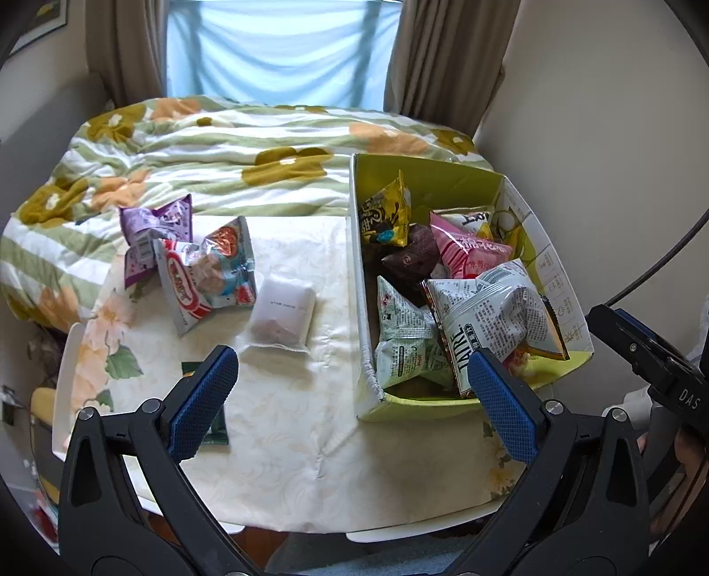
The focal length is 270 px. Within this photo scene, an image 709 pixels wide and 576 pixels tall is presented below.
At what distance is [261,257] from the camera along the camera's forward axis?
422mm

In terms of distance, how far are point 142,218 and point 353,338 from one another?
1.198 feet

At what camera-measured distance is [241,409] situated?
283 mm

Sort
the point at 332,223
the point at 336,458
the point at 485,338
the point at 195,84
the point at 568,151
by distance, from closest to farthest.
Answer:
1. the point at 485,338
2. the point at 336,458
3. the point at 332,223
4. the point at 568,151
5. the point at 195,84

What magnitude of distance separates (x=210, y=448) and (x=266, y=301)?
0.678 feet

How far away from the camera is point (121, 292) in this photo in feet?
1.097

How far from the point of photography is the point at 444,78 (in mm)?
1117

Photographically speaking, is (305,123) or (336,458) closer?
(336,458)

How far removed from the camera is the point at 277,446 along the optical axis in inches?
10.38

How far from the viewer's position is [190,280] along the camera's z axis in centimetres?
29.5

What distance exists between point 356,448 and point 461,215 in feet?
1.181

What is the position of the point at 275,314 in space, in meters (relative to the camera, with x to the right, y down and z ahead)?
(-0.097, 0.053, 0.328)

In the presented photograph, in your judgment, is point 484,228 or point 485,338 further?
point 484,228

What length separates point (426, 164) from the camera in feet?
1.334

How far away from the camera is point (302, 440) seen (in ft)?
0.898

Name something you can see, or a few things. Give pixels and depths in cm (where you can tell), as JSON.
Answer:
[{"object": "cream floral tablecloth", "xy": [283, 425], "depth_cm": 28.1}, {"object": "crumpled purple packet", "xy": [153, 231], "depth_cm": 31.5}, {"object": "dark green packet", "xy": [217, 425]}, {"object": "red-and-blue crinkled foil bag", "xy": [208, 270], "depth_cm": 30.5}, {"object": "yellow-green cardboard box", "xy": [361, 319]}]

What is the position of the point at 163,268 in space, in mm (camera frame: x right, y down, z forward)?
(-257, -5, 307)

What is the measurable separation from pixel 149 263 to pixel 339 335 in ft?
0.981
